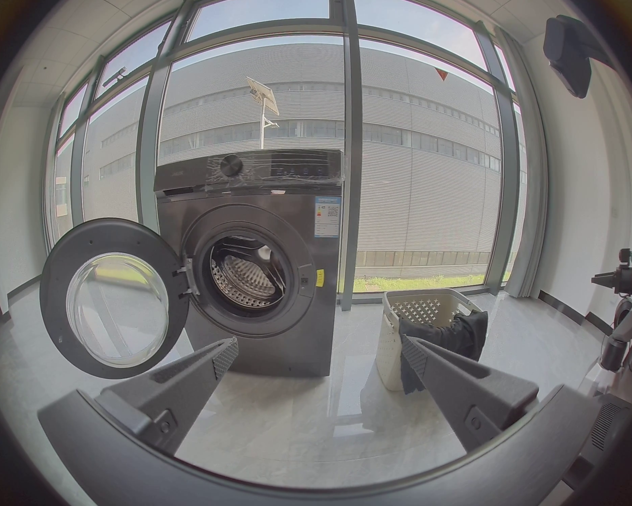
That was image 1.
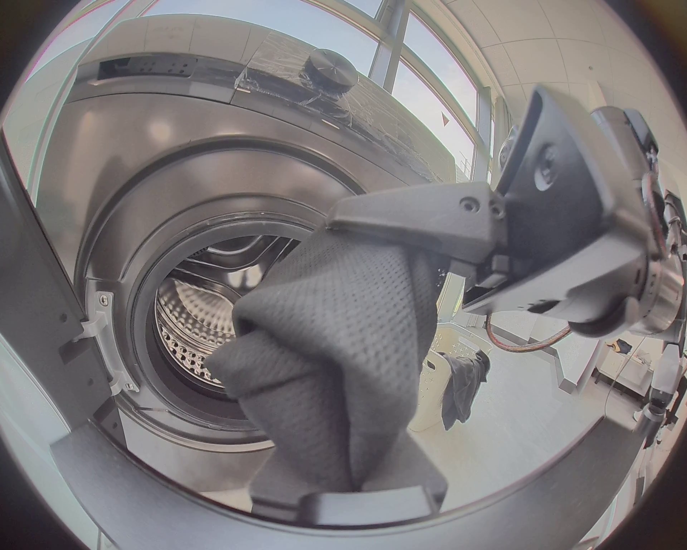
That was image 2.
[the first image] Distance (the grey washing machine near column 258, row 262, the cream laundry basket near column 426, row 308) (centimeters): 75.8
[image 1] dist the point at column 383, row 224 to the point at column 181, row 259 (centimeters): 112.3
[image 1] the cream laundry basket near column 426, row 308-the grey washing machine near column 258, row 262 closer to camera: grey washing machine
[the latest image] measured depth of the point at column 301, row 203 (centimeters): 19.1
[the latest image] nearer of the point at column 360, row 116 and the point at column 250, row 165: point at column 250, row 165
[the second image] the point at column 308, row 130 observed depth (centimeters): 15.9
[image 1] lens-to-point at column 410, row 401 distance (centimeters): 51.9
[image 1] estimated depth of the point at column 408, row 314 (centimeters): 73.6
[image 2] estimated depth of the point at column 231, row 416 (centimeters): 21.9
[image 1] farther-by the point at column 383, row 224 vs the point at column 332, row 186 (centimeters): 68.0
